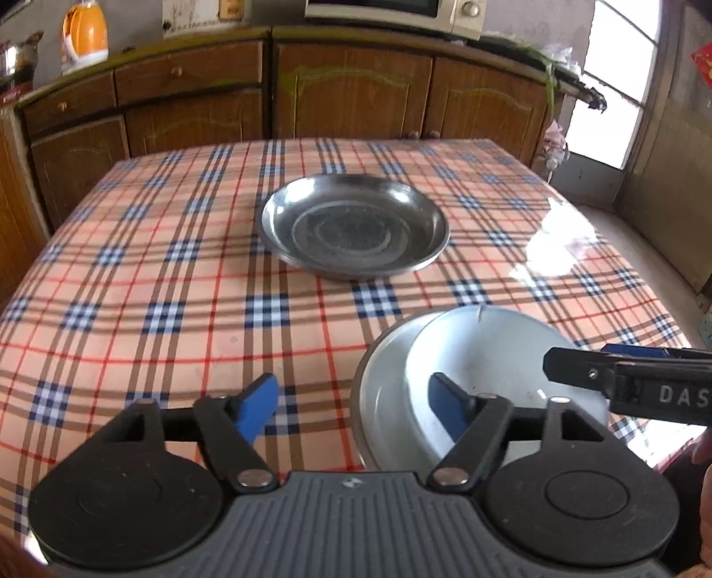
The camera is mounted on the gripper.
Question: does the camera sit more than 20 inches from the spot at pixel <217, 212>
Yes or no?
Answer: no

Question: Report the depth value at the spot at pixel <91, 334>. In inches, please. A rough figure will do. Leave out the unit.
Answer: 10

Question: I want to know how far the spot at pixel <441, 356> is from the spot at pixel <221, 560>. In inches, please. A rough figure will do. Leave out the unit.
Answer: 6

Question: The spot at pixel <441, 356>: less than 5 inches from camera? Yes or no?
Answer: no

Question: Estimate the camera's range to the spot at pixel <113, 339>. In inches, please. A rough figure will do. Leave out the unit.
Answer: 10

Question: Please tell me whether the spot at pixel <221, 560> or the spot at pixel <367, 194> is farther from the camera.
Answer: spot at pixel <367, 194>

